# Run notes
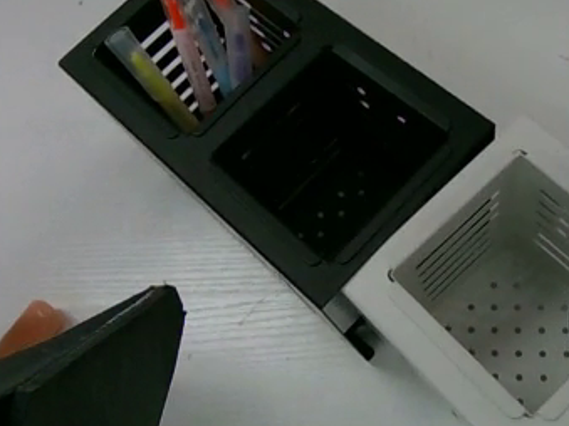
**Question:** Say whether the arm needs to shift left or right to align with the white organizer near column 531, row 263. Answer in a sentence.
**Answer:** With respect to the fingers, the white organizer near column 531, row 263 is located on the right.

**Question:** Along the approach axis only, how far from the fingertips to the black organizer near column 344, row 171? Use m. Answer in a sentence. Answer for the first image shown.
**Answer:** Moving straight along its axis, the tool tip reaches the level of the black organizer near column 344, row 171 after 0.190m.

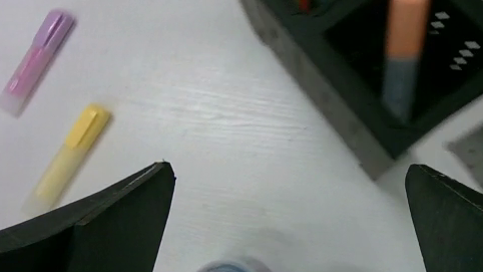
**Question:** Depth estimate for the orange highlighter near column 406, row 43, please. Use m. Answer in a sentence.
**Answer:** Seen from the camera, the orange highlighter near column 406, row 43 lies at a depth of 0.263m.

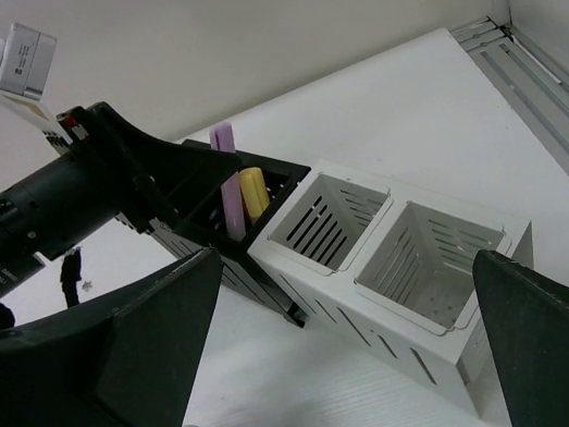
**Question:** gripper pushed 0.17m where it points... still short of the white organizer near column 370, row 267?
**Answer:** no

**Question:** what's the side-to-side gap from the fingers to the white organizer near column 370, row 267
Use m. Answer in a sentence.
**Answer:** Taken left-right from the claw, the white organizer near column 370, row 267 is located 0.018m right.

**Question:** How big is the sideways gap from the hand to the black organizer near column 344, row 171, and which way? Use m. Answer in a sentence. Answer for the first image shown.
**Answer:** Compared with the fingertips, the black organizer near column 344, row 171 sits off to the side by 0.017m left.

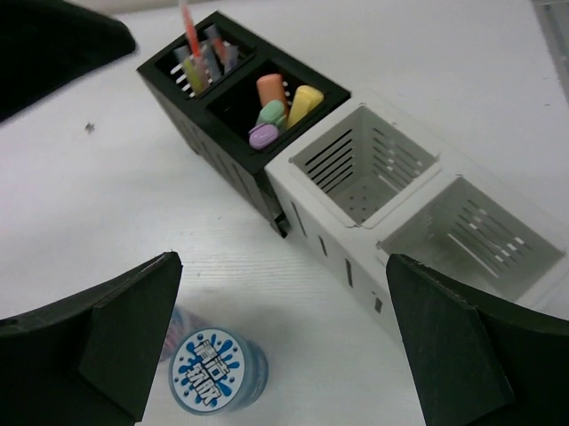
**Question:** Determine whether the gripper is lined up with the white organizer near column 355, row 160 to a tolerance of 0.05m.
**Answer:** no

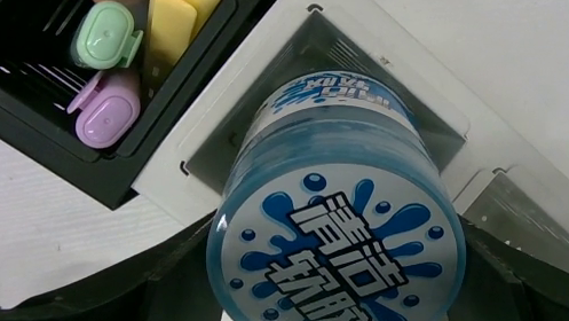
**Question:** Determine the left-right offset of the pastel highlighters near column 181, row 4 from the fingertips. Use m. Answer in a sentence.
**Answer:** To line the gripper up with the pastel highlighters near column 181, row 4, it needs to move 0.052m left.

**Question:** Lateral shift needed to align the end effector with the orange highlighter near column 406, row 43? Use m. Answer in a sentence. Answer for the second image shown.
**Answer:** Laterally, the orange highlighter near column 406, row 43 lies away from the gripper tips by 0.078m right.

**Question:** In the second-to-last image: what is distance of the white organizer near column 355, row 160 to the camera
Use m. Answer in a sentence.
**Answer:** The white organizer near column 355, row 160 appears at a camera distance of 0.327m.

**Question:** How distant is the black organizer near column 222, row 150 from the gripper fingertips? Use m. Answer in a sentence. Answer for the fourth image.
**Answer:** The gap between the jaw tips and the black organizer near column 222, row 150 is about 0.166m.

